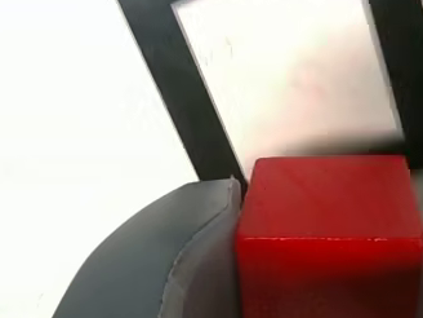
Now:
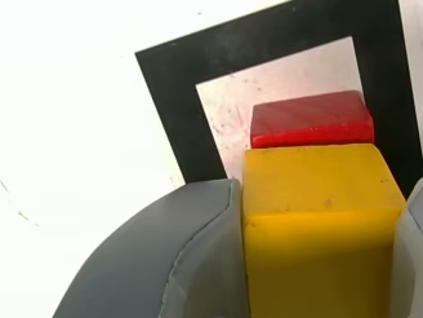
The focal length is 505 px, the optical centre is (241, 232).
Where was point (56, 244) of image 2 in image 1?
[45, 204]
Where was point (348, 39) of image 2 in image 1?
out of view
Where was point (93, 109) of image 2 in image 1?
[69, 46]
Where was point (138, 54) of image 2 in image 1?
out of view
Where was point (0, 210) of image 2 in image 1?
out of view
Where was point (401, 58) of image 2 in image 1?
out of view
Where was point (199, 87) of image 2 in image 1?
[178, 10]
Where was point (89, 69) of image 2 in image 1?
out of view
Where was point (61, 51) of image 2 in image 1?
out of view
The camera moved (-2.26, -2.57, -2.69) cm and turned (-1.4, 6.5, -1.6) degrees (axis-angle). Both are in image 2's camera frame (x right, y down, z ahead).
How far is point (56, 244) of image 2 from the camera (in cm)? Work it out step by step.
Same point in image 1: (45, 204)
Lens distortion: small
Corrected for the turn = (45, 204) rotated by (1.4, -6.5, 1.6) degrees = (-24, 183)
Shift in x = -24 - 56 = -80 px
Pixels from centre = -24 - 241 = -265 px
Depth = (focal length * move right - pixels from centre * move ahead) / shift = (505 * (-2.26) - (-265) * (-2.69)) / (-80) = (-1141.3 - 712.85) / (-80) = -1854.15 / (-80) = 23.2 cm
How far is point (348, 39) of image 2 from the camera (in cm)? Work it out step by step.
Same point in image 1: out of view, so can't triangulate
Depth by eye: about 18.5 cm
